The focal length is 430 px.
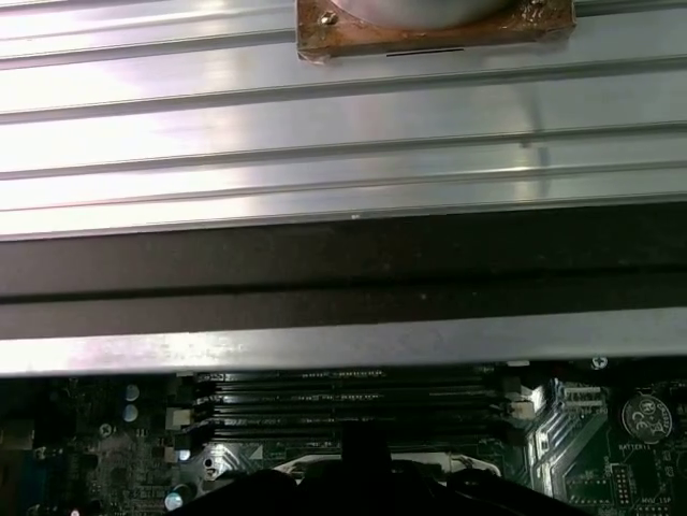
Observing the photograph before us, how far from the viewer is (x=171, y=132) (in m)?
0.246

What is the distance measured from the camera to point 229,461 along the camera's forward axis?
19.0cm

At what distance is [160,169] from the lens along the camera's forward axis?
0.800 ft

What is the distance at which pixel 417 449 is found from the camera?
0.183 m

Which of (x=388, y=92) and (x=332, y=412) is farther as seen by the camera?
(x=388, y=92)

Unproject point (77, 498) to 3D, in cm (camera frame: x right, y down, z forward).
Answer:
(-12.2, 10.8, 19.3)

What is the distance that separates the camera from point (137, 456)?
0.194 meters

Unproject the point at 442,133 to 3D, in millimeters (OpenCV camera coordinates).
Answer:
(54, -71, 234)

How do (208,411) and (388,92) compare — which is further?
(388,92)

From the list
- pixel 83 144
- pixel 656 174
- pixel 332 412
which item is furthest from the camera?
pixel 83 144

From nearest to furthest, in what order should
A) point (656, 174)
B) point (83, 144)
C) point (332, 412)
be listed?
point (332, 412)
point (656, 174)
point (83, 144)

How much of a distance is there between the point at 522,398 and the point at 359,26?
0.683ft

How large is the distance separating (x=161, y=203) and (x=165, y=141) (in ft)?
0.122

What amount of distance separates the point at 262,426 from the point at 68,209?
0.563 feet

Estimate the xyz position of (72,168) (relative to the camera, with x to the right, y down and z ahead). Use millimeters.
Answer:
(-161, -56, 249)

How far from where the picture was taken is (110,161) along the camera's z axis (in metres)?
0.247

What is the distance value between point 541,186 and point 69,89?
0.284m

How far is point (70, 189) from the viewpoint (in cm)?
24.7

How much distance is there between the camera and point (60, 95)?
0.257 metres

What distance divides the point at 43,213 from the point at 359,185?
185 mm

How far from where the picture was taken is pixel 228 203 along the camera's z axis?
0.780 ft

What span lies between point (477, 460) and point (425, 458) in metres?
0.022
